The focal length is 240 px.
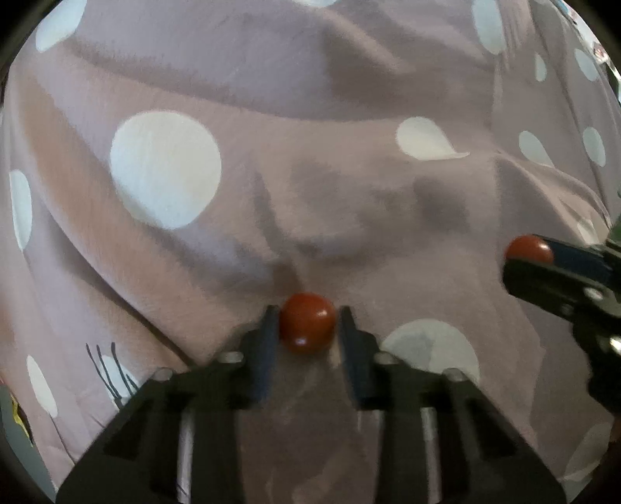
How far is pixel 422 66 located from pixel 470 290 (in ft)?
0.52

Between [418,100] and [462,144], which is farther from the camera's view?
[462,144]

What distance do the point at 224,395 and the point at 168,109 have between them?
0.13 meters

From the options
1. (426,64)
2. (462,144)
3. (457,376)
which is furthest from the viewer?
(462,144)

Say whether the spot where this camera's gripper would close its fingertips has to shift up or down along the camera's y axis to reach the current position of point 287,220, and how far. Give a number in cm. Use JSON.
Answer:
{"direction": "up", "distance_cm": 5.0}

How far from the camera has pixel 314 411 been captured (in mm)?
100

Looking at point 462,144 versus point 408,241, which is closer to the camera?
point 408,241

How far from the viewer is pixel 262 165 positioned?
113 mm

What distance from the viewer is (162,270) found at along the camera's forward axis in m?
0.10

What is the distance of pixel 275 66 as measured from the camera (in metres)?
0.10

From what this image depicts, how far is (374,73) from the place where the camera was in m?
0.12

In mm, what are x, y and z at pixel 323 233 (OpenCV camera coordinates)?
(6, -9, 108)

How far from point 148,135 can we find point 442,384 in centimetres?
16.5

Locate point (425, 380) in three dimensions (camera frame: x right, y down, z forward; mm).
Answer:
(38, 42, 65)

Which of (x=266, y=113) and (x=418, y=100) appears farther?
(x=418, y=100)

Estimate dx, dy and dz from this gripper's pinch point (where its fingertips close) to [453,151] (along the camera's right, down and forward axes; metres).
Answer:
(0.119, -0.120, 0.028)

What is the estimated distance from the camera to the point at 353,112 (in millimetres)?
137

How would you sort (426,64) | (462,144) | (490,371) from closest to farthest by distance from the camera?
(490,371) < (426,64) < (462,144)

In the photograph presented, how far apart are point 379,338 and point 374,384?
5.0cm

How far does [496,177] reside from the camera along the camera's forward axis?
12.6 cm

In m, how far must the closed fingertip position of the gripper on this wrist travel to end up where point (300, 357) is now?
0.03

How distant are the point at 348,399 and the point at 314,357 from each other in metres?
0.03

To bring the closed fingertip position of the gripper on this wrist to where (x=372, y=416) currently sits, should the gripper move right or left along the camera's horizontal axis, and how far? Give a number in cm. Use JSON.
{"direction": "right", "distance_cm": 3.0}

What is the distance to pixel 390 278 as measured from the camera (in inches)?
4.89

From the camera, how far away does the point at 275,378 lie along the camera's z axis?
0.11 meters

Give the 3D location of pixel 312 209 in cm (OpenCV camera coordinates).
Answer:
(0.1, -2.1, 11.0)

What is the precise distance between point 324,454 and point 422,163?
179 millimetres
